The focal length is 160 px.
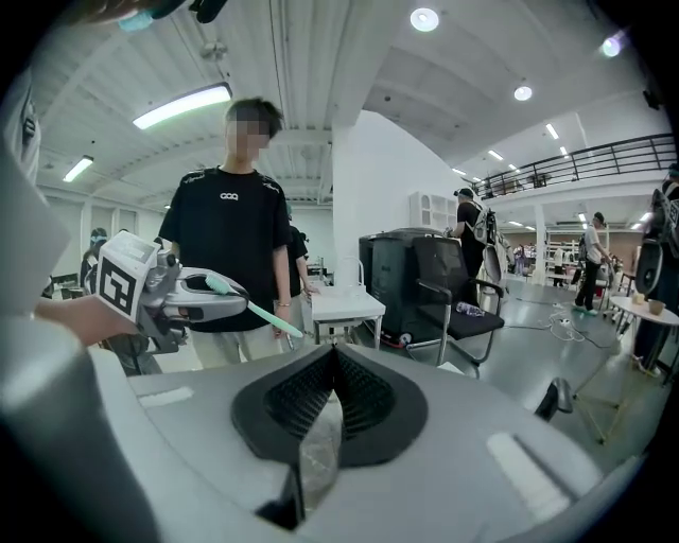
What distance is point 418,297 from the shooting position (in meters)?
1.130

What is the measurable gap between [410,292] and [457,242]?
2.082ft

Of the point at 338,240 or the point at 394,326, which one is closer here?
the point at 394,326

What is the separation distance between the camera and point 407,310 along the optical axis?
1.285 m

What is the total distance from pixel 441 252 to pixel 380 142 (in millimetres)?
2477

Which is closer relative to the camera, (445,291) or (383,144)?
(445,291)

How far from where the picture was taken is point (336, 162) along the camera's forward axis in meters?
1.649

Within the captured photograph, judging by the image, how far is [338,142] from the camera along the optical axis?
160.1 centimetres

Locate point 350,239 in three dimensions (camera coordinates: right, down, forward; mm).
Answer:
(149, -315, 1706)

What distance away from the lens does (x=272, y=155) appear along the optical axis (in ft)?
8.134

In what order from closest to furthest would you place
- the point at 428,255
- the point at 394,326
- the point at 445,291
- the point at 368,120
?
the point at 445,291 < the point at 428,255 < the point at 394,326 < the point at 368,120

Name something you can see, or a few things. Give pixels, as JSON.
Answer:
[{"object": "toothbrush", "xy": [251, 309]}]

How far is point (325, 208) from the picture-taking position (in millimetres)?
4576

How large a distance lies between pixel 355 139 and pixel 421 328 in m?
2.161

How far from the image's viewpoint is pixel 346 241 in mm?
1708

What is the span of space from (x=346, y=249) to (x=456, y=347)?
4.751 feet

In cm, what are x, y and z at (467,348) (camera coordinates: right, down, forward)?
(117.2, 72.1, 111.7)

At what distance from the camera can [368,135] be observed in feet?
7.689
